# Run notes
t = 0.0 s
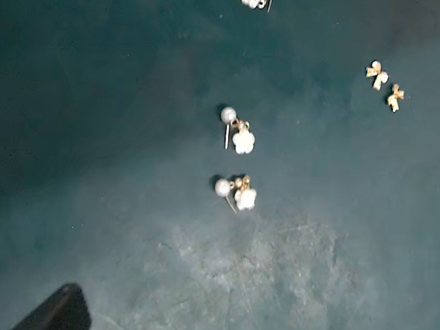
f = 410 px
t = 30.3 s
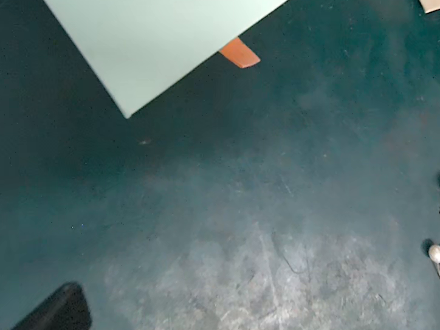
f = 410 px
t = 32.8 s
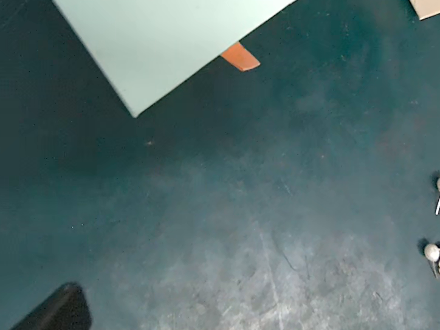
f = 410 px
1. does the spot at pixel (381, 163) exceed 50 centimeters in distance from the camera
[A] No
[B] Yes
[A]
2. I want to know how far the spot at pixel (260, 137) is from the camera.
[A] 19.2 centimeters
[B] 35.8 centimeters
[A]
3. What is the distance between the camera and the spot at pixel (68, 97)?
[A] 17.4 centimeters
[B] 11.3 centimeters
[A]
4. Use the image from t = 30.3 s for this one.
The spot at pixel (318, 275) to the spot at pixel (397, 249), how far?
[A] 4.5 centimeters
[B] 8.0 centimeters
[A]
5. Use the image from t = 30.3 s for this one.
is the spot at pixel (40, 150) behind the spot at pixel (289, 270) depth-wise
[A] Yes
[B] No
[B]
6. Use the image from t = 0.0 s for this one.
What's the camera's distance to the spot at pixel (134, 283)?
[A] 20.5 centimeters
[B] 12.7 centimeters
[A]
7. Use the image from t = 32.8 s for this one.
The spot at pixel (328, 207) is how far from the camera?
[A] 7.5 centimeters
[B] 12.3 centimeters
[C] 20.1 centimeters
[C]
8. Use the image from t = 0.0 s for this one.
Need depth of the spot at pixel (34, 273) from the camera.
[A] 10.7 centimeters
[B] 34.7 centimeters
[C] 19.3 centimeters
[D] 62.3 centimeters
[C]
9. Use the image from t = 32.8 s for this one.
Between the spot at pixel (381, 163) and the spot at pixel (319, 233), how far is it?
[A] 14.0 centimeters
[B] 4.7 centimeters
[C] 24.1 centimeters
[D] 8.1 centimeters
[B]
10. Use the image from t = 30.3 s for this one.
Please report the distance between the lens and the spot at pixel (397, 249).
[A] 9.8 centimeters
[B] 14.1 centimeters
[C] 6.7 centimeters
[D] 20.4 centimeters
[D]
